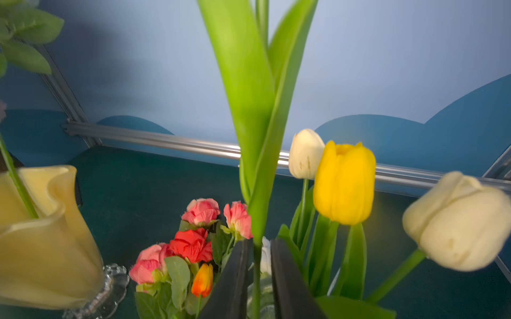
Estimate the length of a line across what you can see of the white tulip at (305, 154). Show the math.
Physical size ≈ 4.5 cm
Opposite edges: (299, 178), (312, 130)
Apparent size = √((312 - 299)² + (178 - 130)²) = 50 px
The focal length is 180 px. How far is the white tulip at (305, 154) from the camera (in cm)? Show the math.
Depth = focal length × physical size / apparent size = 180 × 4.5 / 50 = 16.2 cm
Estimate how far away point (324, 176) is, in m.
0.105
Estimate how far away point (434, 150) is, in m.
0.398
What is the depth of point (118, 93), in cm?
54.6
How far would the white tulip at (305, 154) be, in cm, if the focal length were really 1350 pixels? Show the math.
Depth = focal length × physical size / apparent size = 1350 × 4.5 / 50 = 121.5 cm
